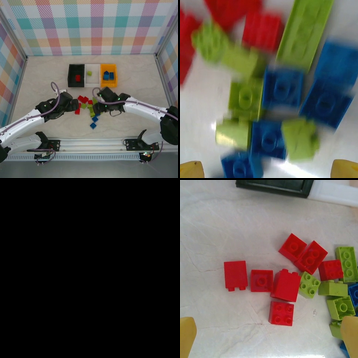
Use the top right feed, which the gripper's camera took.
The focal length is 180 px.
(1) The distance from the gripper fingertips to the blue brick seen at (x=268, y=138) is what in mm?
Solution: Approx. 68 millimeters
